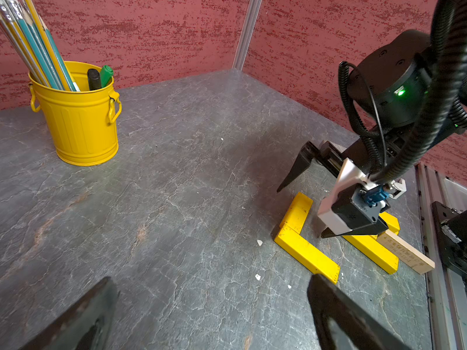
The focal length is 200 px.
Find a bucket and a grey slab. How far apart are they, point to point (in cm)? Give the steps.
Bucket: pixel (81, 114), depth ≈ 26.0 cm
Grey slab: pixel (157, 219), depth ≈ 28.3 cm
Gap across the image ≈ 16.5 cm
Depth gap = 28.3 − 26.0 = 2.3 cm
Total distance = √(gap across the image² + depth gap²) = √(16.5² + 2.3²) = 16.7 cm
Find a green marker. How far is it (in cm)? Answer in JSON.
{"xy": [106, 72], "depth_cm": 27.7}
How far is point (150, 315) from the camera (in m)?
0.206
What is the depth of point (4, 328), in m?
0.174
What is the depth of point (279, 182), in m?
0.406
